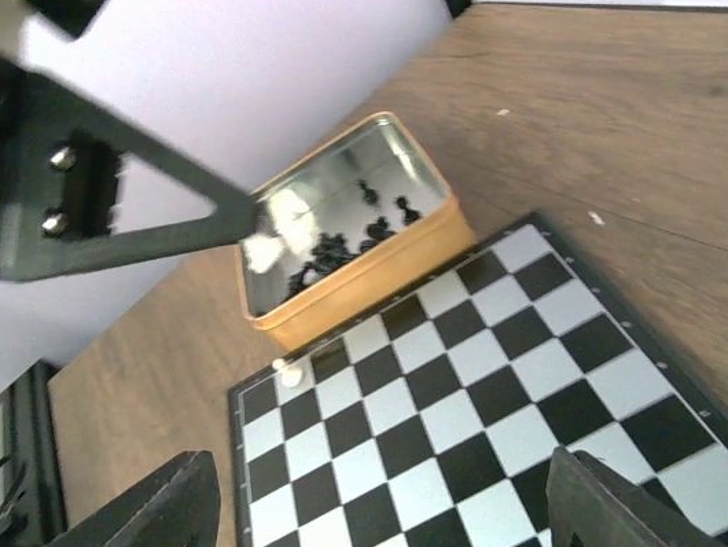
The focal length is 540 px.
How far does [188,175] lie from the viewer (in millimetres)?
180

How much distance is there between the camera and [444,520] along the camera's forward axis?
0.280 meters

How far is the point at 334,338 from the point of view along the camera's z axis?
409 millimetres

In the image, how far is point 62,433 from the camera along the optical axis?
534 millimetres

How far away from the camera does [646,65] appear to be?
464 millimetres

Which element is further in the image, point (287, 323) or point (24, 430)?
point (24, 430)

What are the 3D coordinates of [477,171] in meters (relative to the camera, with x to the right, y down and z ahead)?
(0.102, -0.092, 0.482)

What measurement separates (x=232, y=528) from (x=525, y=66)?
0.503 m

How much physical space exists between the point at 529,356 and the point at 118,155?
0.795 feet

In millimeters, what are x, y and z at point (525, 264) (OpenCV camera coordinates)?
(110, -6, 364)

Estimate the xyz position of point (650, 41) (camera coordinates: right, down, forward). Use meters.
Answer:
(0.259, -0.209, 0.482)

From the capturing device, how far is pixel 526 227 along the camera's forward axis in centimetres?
38.6

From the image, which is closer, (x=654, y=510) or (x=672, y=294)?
(x=654, y=510)

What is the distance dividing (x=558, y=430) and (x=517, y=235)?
0.153m

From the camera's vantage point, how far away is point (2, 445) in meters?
0.567

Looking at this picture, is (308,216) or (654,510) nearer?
(654,510)

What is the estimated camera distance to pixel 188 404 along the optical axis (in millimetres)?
468

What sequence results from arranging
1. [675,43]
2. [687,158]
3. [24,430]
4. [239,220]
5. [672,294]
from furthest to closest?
[24,430] > [675,43] > [687,158] > [672,294] > [239,220]

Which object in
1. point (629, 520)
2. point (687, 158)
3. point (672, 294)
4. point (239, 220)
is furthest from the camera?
point (687, 158)

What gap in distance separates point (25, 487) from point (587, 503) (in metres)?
0.558

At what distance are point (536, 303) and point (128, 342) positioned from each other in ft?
1.454

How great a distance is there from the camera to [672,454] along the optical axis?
0.811ft

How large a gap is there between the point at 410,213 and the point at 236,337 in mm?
194
